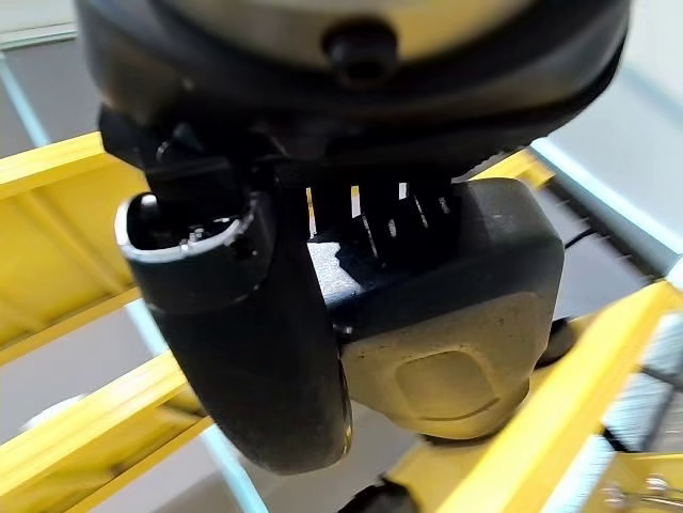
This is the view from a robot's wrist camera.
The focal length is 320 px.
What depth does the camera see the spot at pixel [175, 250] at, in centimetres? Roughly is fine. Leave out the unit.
6
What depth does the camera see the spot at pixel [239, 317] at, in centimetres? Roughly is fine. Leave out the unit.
7
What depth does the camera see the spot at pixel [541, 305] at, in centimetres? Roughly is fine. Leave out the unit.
10
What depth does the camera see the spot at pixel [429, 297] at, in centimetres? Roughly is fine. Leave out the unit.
9
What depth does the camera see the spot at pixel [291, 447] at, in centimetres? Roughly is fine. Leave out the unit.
9
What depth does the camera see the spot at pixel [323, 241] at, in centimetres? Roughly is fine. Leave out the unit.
11
